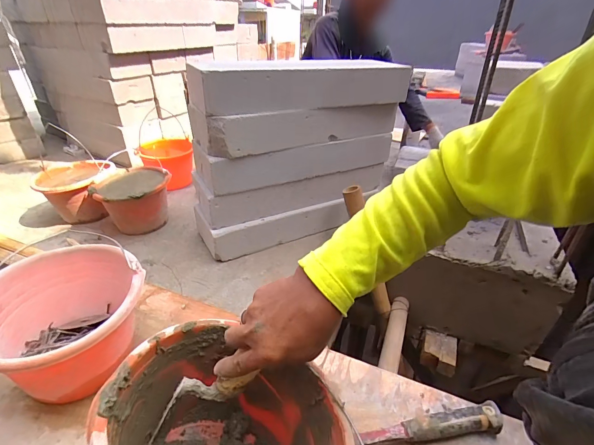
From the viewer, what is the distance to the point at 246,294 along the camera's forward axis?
31.86 inches

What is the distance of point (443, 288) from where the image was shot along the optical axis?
1.002m

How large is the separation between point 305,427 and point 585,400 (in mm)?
312

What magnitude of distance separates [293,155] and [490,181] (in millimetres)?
650

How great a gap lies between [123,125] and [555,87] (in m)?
1.702

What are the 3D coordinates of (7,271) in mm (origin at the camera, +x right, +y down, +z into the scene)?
(-470, 79, 516)

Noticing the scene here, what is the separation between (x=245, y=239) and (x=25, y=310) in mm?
501

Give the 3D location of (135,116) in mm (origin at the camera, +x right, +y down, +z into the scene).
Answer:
(-798, -523, 1573)

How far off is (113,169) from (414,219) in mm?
1175

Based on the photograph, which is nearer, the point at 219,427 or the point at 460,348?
the point at 219,427

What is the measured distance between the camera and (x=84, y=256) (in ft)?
1.950

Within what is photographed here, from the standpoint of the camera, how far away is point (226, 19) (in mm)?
2102

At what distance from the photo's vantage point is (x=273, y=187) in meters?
0.899

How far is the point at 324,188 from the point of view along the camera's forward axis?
989 millimetres

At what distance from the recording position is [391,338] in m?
1.013

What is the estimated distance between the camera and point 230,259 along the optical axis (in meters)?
0.925

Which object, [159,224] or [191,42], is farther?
[191,42]

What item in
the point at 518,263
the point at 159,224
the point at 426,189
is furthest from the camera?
the point at 159,224

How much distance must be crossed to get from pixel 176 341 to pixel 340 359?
317 millimetres

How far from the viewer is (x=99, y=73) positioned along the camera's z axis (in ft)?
4.785

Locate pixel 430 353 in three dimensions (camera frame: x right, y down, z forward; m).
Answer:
(0.440, 0.433, 1.049)

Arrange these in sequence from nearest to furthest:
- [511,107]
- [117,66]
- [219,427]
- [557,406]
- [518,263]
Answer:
[557,406] < [511,107] < [219,427] < [518,263] < [117,66]

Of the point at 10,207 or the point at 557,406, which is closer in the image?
the point at 557,406
